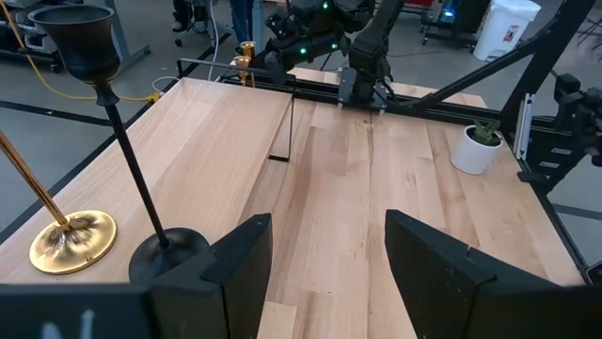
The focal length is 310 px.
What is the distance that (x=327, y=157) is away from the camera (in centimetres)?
63.3

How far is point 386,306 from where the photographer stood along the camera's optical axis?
0.410m

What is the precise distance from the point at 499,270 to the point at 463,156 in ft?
2.090

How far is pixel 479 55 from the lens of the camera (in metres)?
3.482

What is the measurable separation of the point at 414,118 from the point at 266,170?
16.82 inches

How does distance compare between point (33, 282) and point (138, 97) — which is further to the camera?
point (138, 97)

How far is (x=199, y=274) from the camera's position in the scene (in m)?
0.062

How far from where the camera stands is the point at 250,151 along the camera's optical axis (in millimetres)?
395

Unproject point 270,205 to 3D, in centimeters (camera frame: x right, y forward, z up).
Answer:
(-5.7, 52.4, -5.7)

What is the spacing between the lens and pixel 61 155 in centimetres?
175.8

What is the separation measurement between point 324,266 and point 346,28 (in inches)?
16.58

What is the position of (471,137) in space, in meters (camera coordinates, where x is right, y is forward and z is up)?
(0.350, 0.629, 0.073)

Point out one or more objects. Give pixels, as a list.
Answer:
- black holder [134,165]

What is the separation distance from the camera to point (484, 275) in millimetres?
62

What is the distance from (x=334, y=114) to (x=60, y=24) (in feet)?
2.149

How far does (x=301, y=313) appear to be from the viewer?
1.293 ft

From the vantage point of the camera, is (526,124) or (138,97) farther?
(138,97)

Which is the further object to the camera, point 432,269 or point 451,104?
point 451,104
